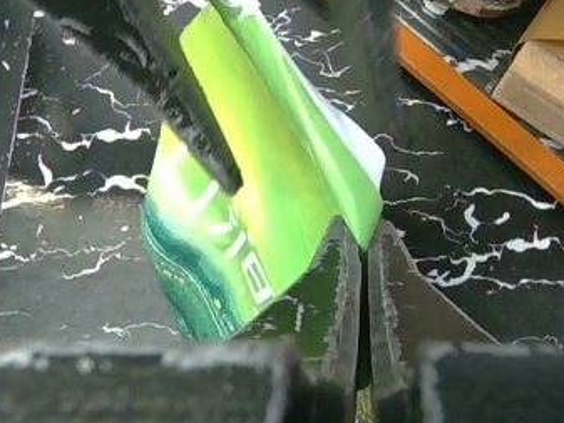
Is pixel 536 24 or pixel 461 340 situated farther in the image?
pixel 536 24

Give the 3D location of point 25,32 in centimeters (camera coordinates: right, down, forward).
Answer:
(-17.9, -12.7, 47.9)

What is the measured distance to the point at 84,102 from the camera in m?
0.462

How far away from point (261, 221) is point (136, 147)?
290 mm

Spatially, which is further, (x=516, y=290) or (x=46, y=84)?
(x=46, y=84)

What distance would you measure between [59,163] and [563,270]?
33.6 centimetres

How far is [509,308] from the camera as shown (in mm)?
403

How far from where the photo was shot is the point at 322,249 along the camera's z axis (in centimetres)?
12.5

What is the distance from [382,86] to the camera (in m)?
0.146

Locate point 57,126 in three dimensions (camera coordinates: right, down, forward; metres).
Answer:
(-0.149, -0.058, 0.460)

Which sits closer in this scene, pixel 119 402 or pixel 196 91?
pixel 119 402

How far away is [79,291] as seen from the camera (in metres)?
0.435

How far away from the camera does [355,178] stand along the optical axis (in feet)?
0.412

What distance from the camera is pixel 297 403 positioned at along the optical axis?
0.142 ft

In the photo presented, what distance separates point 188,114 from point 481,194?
319 mm

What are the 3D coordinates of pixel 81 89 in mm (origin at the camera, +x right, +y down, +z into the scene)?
(-136, -84, 464)

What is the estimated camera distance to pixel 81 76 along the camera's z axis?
467mm

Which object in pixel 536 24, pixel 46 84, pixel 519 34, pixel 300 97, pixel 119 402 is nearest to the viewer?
pixel 119 402

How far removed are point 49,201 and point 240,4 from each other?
0.354 meters

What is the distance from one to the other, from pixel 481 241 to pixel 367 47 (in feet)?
0.995

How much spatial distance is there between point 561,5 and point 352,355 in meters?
0.345

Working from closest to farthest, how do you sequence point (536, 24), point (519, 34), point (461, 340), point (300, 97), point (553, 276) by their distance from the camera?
point (461, 340) → point (300, 97) → point (536, 24) → point (553, 276) → point (519, 34)

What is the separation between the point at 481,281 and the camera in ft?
1.341
